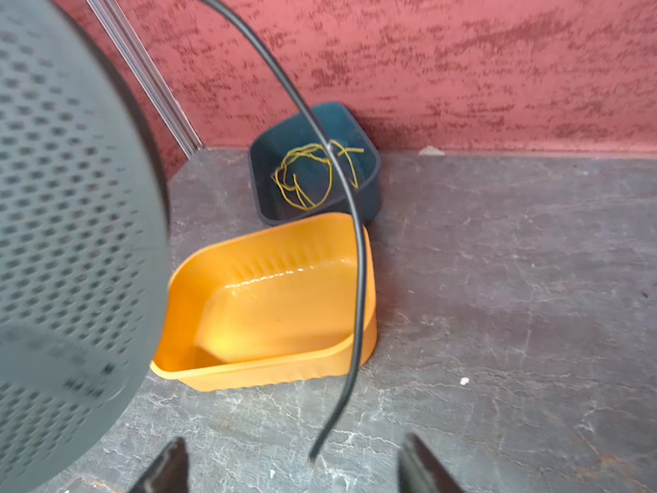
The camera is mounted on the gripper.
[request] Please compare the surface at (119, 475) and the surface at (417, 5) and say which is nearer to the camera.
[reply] the surface at (119, 475)
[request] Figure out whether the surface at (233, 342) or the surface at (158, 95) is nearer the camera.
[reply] the surface at (233, 342)
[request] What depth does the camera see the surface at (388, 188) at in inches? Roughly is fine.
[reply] about 19 in
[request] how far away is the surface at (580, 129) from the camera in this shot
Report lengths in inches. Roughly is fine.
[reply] about 17 in
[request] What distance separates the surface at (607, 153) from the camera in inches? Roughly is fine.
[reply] about 16 in
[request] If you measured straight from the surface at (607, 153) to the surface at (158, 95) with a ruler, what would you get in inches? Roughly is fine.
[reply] about 30 in
